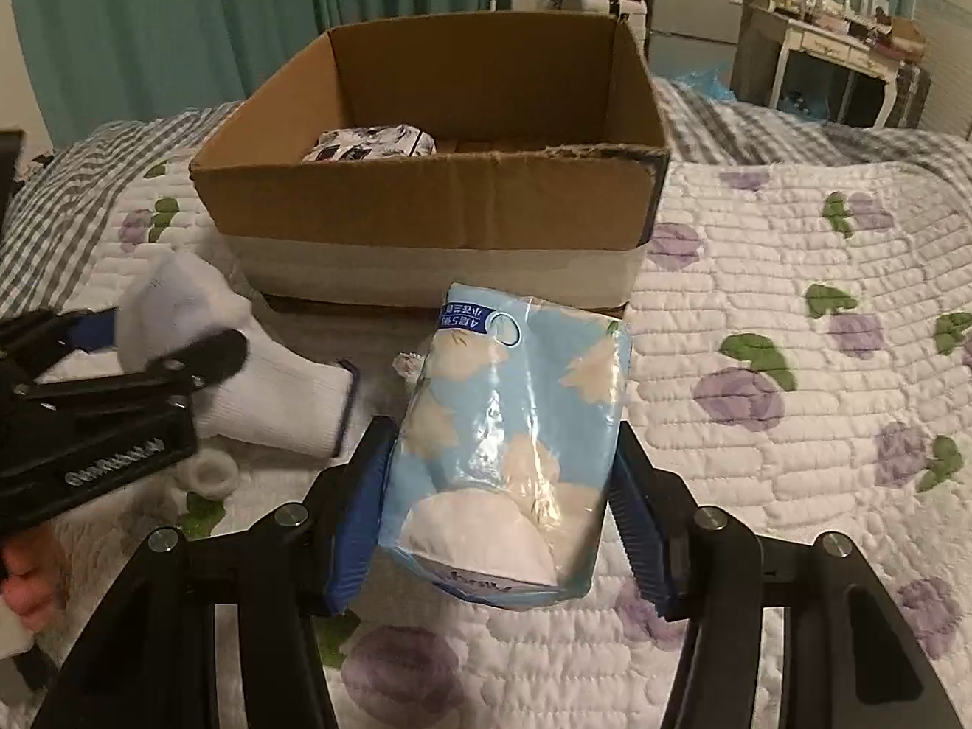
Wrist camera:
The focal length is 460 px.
Q1. Which is closer to the camera if you compare the cardboard box and the quilted bedspread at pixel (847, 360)?
A1. I'd say the cardboard box.

Q2. Measured side to side, is the light blue tissue pack larger than 10 cm? Reply YES or NO.
A2. NO

Q3. the depth at the light blue tissue pack?
A3. The depth is 9.8 cm.

Q4. Kindly provide the distance between the quilted bedspread at pixel (847, 360) and the cardboard box at pixel (536, 193).
A4. Roughly 21.7 cm in a straight line.

